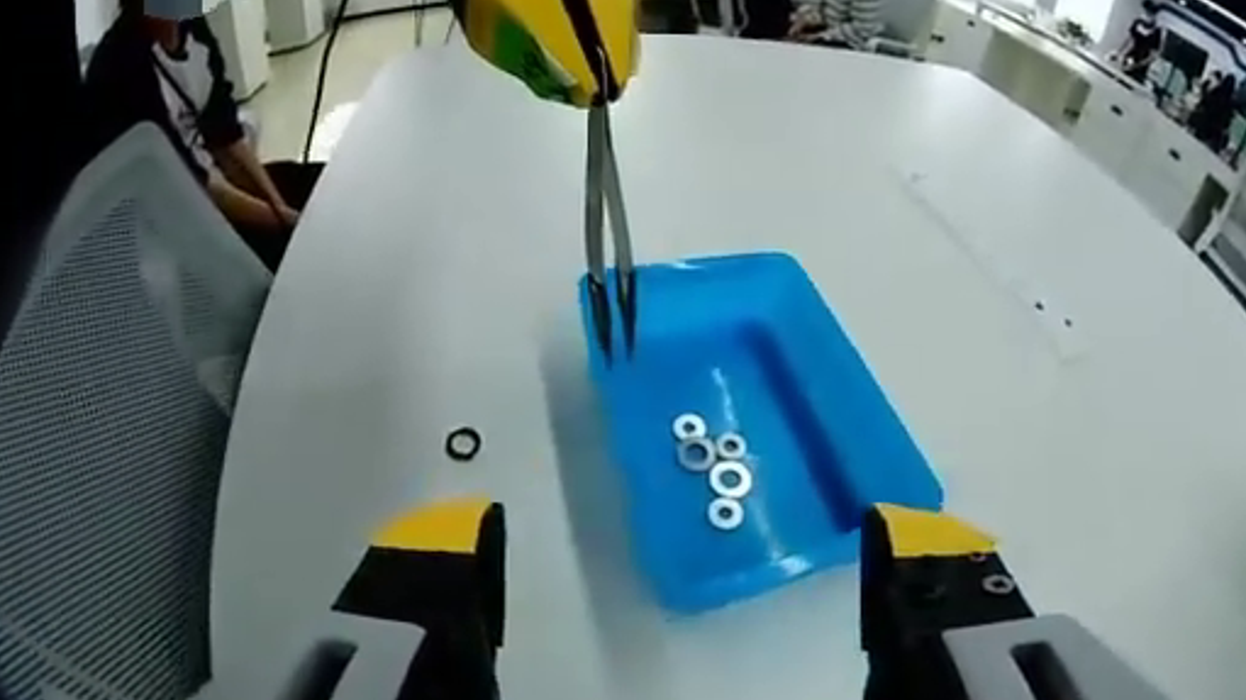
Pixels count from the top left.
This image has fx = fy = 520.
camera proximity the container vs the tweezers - The tweezers.
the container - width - 13.4 cm.
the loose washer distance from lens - 23.1 cm.
